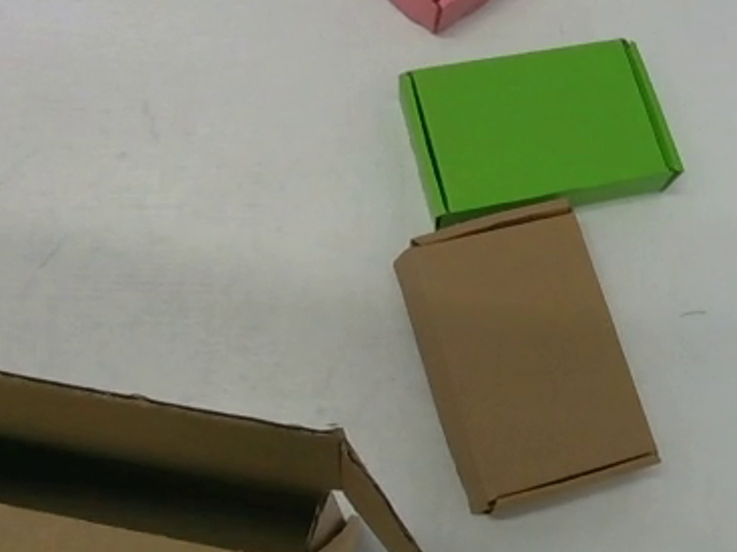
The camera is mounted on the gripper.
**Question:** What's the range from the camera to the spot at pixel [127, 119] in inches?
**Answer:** 16.2 inches

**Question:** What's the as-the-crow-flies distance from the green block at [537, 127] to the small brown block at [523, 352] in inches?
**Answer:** 4.5 inches

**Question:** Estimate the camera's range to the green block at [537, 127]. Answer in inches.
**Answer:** 15.2 inches

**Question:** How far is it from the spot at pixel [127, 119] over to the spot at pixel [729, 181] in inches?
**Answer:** 12.3 inches

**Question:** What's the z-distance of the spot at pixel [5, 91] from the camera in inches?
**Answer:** 16.3 inches

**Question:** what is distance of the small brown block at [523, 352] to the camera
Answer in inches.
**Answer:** 13.7 inches

